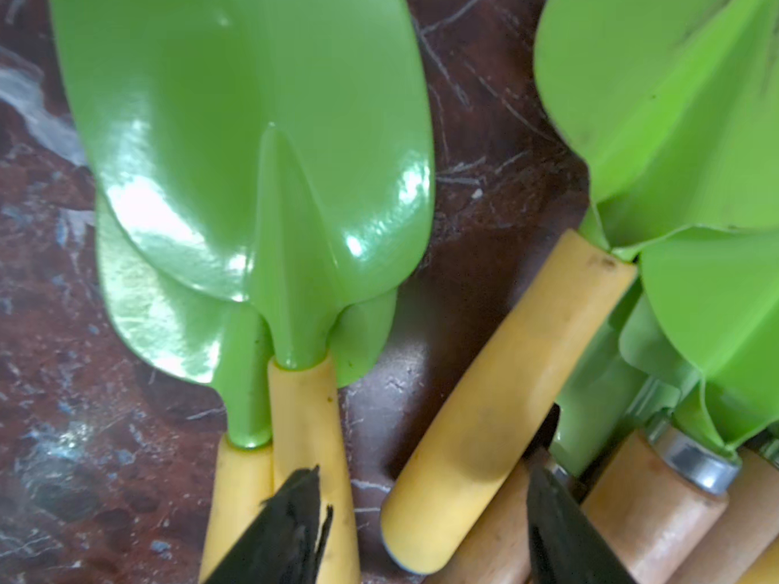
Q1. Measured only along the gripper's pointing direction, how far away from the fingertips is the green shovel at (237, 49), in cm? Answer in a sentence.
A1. Measured along the approach axis, the fingertips are short of the green shovel at (237, 49) by 2.6 cm.

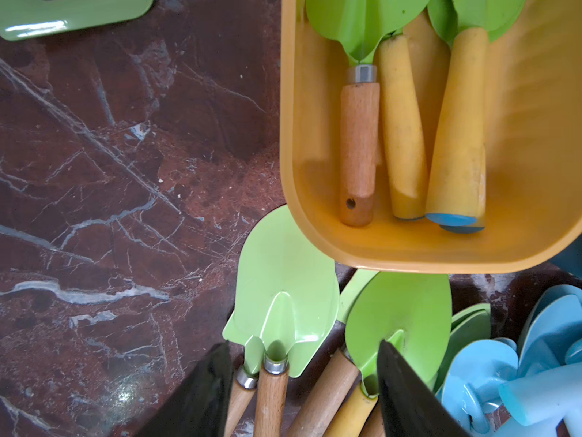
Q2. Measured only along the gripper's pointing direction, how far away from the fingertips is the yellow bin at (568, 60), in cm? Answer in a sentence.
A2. Measured along the approach axis, the fingertips are short of the yellow bin at (568, 60) by 9.9 cm.

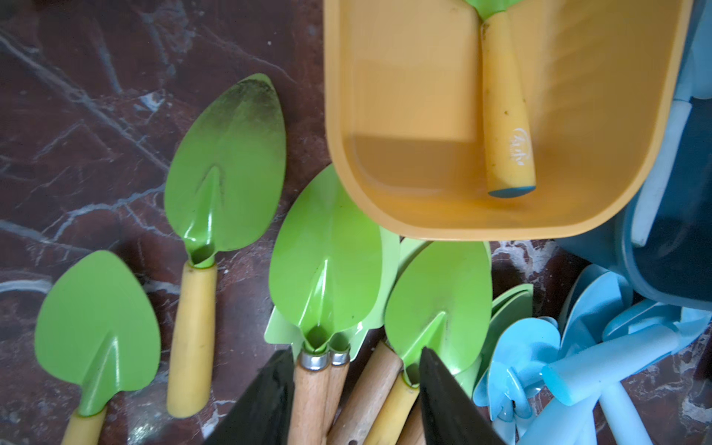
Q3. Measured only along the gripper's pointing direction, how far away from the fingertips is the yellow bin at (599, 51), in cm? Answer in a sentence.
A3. Measured along the approach axis, the fingertips are short of the yellow bin at (599, 51) by 10.6 cm.

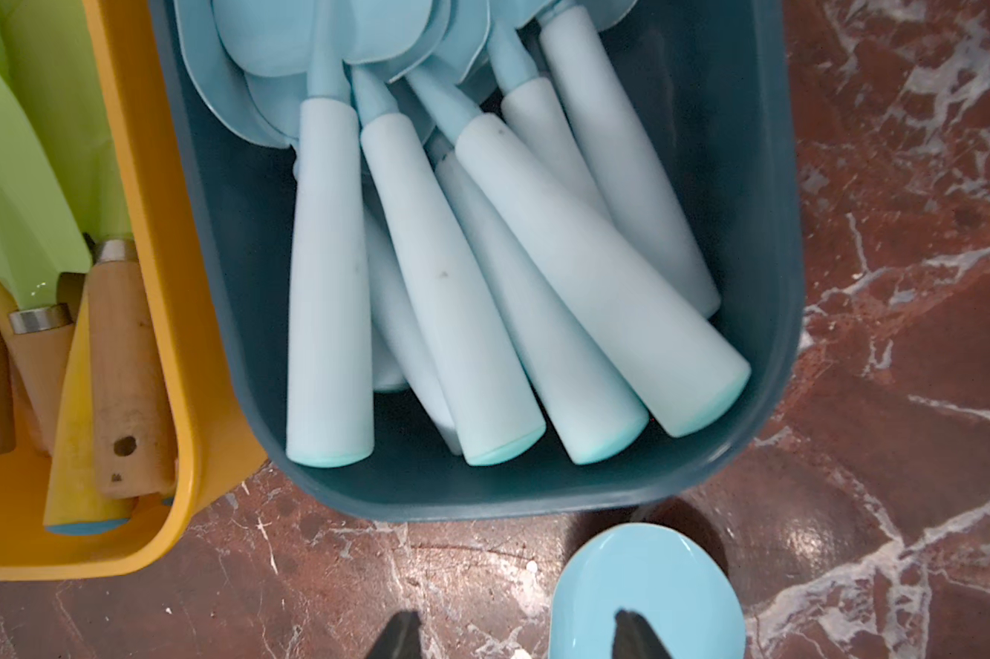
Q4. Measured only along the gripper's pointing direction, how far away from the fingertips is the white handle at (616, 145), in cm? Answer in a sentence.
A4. Measured along the approach axis, the fingertips are short of the white handle at (616, 145) by 10.5 cm.

